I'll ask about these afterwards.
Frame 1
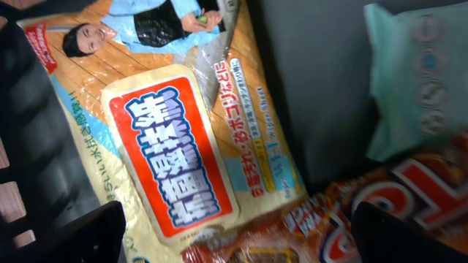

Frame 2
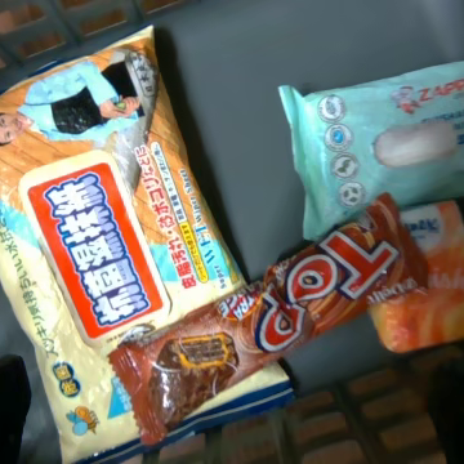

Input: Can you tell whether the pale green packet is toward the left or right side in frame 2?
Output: Right.
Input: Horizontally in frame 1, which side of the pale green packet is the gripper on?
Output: Left.
